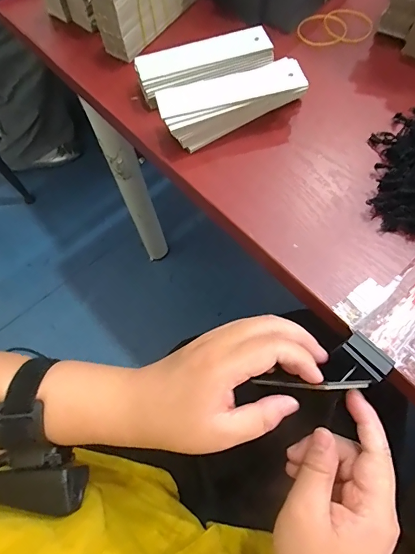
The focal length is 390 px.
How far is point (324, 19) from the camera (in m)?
0.408
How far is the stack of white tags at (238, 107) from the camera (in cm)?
34.3
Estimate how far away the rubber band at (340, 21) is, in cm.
41.1
